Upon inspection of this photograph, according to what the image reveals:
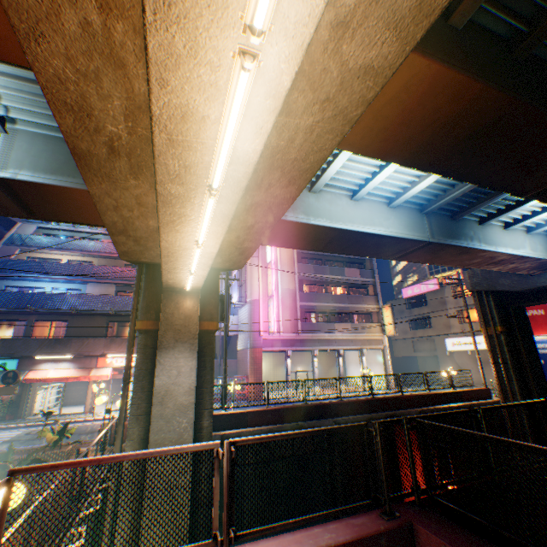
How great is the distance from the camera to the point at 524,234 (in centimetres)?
1380

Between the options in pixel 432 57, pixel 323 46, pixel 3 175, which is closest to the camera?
pixel 323 46

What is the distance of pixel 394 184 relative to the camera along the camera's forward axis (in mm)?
10070

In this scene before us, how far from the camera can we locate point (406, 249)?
1202 cm

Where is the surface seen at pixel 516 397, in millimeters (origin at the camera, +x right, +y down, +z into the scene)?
(15350, 7850, 17266)

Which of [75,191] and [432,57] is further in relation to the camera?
[75,191]

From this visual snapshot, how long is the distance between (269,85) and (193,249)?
16.6ft

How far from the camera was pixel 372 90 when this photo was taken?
3826mm

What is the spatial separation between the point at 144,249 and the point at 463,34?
9341 millimetres

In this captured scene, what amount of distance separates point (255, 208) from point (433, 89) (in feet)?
13.5

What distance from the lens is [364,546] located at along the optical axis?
3721mm

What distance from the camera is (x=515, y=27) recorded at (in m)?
5.35

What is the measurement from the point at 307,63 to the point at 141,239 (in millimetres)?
6692

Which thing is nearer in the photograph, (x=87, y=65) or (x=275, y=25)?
(x=275, y=25)

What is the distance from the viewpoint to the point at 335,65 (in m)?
3.49

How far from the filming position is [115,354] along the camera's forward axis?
2102 centimetres

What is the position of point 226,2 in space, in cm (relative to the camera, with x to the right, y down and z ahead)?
(-41, -232, 234)

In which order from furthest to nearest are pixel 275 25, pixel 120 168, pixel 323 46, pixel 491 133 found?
pixel 491 133 → pixel 120 168 → pixel 323 46 → pixel 275 25

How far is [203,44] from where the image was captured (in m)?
2.65

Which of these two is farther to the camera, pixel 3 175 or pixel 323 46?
pixel 3 175

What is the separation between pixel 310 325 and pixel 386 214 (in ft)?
60.9

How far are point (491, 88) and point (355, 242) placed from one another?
6.57m

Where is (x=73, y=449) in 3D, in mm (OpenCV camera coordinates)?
(-7437, 6549, 10148)
